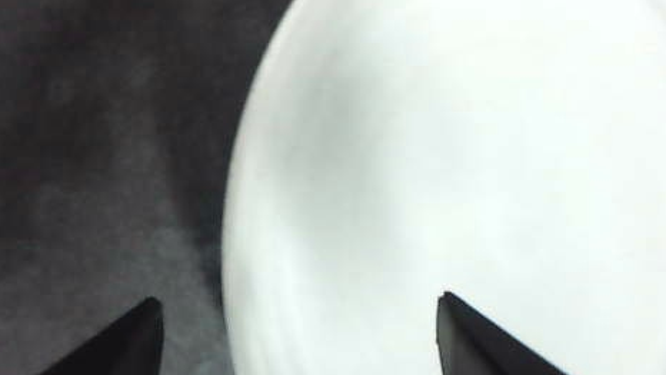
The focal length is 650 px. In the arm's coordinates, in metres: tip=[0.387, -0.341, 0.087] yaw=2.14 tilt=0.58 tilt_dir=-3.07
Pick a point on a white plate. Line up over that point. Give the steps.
White plate: at (496, 115)
Where the gripper would land: (260, 300)
Error right in the image ≈ 0.077 m
Error up in the image ≈ 0.053 m
Image right, in the arm's axes = (cos(yaw), sin(yaw)) = (cos(2.14), sin(2.14)) = (-0.539, 0.842)
Image up, in the arm's axes = (-sin(yaw), cos(yaw)) = (-0.842, -0.539)
Move = error right × image right + error up × image up = 0.077 × (-0.539, 0.842) + 0.053 × (-0.842, -0.539) = (-0.086, 0.036) m
Goal = tip + move = (0.387, -0.341) + (-0.086, 0.036) = (0.301, -0.305) m
Distance to move = √((-0.086)² + 0.036²) = 0.093 m
Lined up before moving (within 0.02 m)? 0.093 ≥ 0.02, so no
